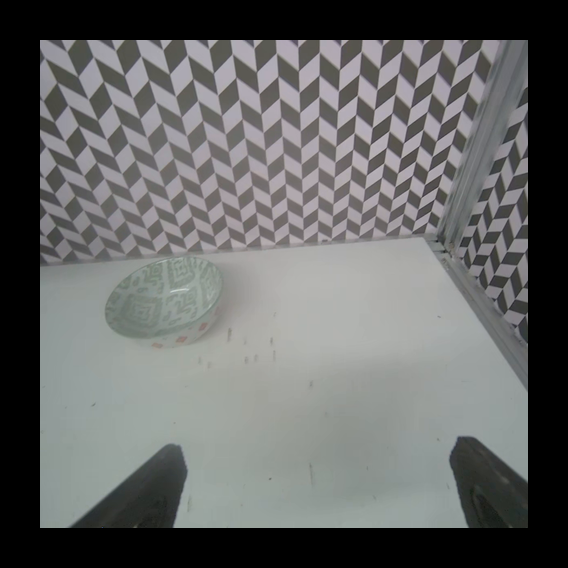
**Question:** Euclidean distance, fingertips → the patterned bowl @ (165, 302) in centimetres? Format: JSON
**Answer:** {"answer_cm": 30.0}

